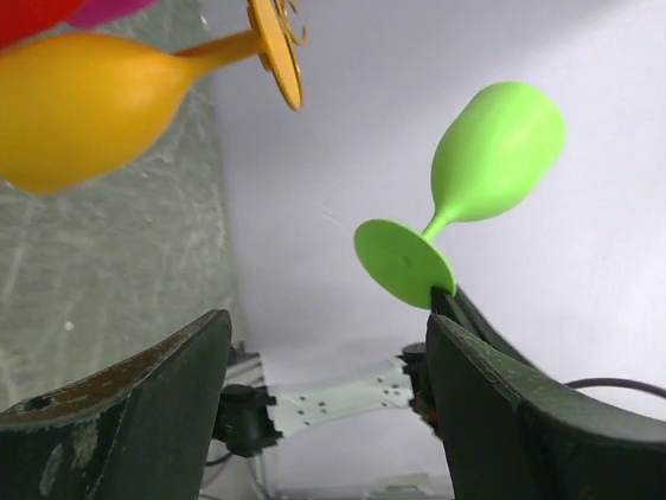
camera depth of the point at <350, 334> (mm): 904
viewer distance to the point at <147, 339> (mm): 626
dist the point at <499, 453> to the point at <370, 174> (mm): 840
far object the point at <499, 453> vs the point at <320, 45>: point at <320, 45>
depth at the point at <308, 210> (mm): 938
